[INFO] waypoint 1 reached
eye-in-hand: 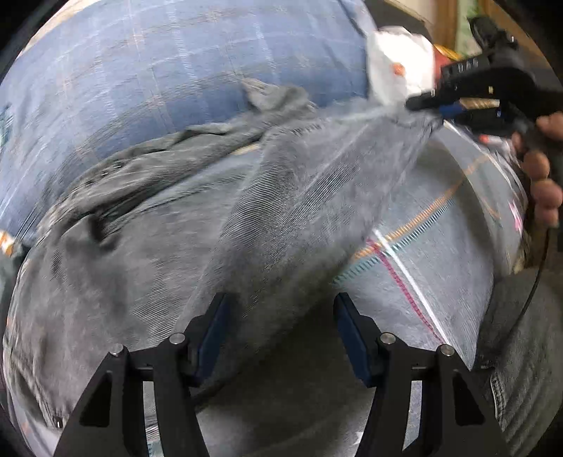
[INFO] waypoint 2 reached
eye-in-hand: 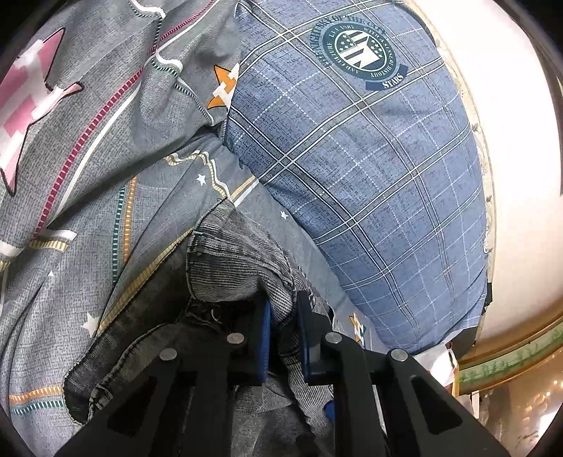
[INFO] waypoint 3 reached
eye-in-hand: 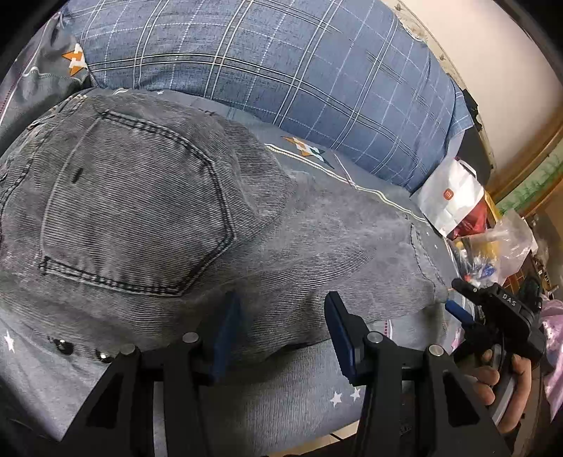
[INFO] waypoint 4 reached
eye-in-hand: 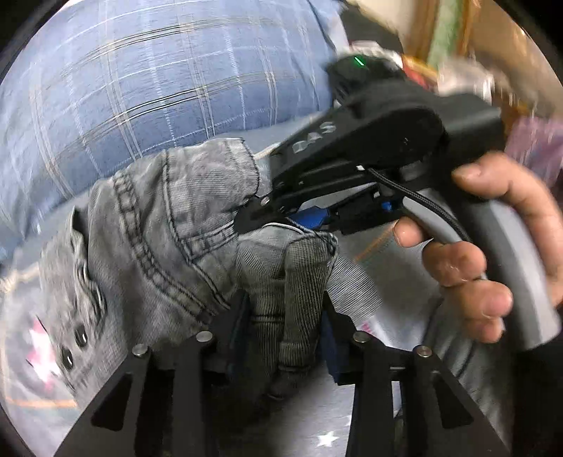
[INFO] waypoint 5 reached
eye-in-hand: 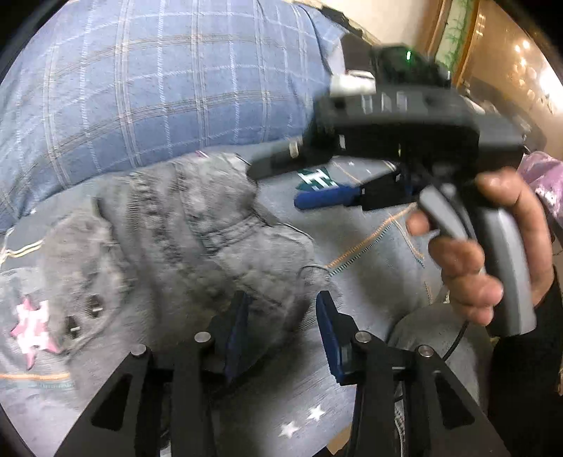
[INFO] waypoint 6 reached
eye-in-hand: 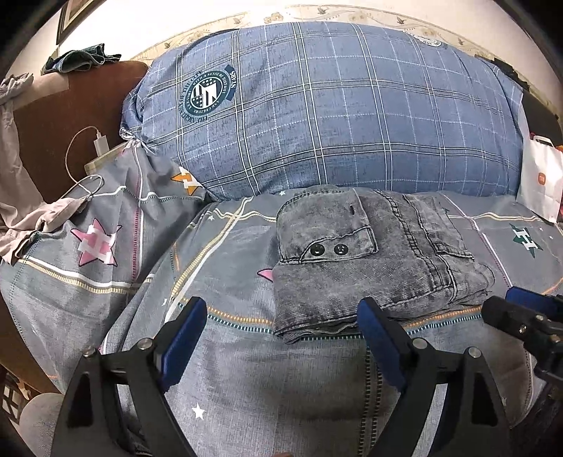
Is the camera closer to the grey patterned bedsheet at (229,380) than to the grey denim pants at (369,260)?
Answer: Yes
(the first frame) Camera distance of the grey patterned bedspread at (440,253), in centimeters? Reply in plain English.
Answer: That's 14.9 cm.
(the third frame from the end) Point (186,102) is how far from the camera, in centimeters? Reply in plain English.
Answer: 31.1 cm, roughly.
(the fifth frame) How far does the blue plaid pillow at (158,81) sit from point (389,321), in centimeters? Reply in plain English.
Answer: About 54.1 cm apart.
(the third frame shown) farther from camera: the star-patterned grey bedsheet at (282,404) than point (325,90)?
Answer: No
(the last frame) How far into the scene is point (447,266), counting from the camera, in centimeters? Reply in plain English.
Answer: The camera is 18.2 cm from point (447,266).
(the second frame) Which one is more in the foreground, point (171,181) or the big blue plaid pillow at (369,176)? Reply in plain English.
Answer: Going with point (171,181).
